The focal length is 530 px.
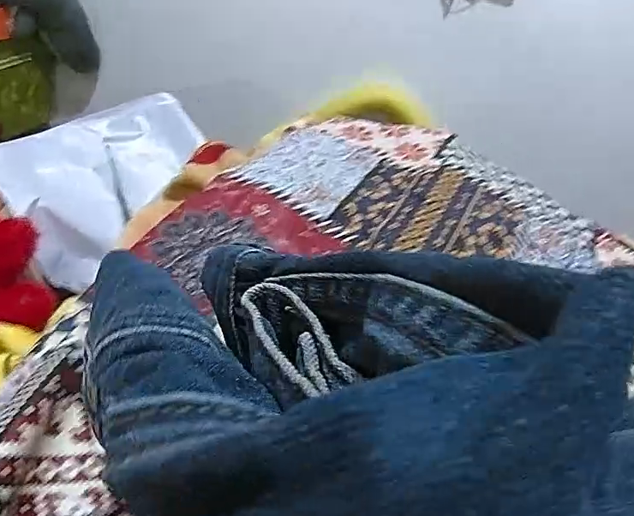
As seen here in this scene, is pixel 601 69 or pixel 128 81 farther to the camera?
pixel 128 81

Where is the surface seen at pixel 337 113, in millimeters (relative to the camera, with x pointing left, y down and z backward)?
(-50, -400, -1416)

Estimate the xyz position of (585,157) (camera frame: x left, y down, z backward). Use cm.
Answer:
(-75.3, -31.6, -135.4)

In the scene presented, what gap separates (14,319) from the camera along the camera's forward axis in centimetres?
42.2

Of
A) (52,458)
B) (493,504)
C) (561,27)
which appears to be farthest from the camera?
(561,27)

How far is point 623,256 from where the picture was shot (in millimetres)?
645

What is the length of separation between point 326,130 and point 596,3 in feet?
3.27

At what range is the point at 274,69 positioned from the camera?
4.651 feet

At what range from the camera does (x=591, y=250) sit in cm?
62.9

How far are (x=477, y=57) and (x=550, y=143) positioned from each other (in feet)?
1.04

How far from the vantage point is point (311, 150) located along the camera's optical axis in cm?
62.4

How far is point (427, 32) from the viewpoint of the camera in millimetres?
1294

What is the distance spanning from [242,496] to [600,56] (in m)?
1.50

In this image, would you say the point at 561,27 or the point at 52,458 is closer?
the point at 52,458

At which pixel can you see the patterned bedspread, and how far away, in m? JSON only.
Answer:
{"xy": [406, 179], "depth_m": 0.614}

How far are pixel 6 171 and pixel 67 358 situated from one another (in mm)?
469

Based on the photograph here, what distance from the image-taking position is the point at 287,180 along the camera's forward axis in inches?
22.24

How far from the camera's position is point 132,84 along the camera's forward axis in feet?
4.89
